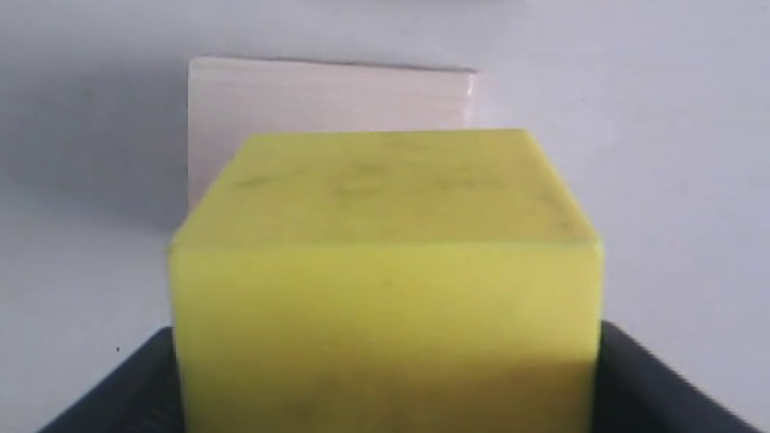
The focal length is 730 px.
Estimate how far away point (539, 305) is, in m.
0.093
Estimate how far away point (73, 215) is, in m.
0.315
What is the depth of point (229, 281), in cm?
9.2
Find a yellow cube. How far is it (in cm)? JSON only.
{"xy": [387, 293], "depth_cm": 9.2}
